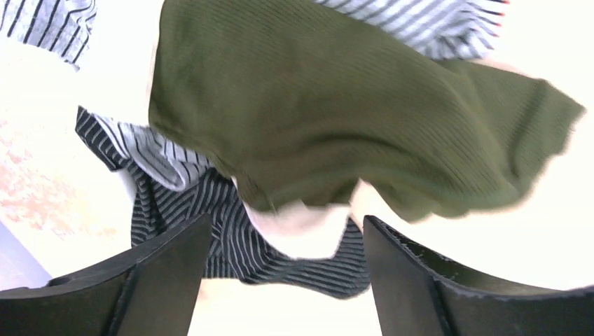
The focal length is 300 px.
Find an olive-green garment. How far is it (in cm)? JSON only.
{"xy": [314, 106], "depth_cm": 13.2}
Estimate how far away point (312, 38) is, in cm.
13.7
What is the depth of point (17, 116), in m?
0.24
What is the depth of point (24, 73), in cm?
21.9
